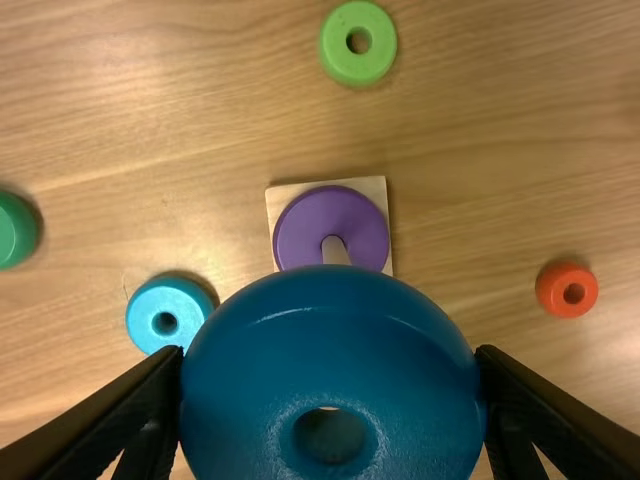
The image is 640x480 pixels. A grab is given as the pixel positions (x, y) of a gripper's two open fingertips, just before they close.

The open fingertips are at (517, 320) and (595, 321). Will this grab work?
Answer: No

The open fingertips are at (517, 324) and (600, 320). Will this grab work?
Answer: No

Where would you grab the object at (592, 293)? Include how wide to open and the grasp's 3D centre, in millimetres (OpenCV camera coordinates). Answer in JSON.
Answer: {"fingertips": [[540, 322], [581, 251]], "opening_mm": 63, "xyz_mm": [187, 39, 305]}

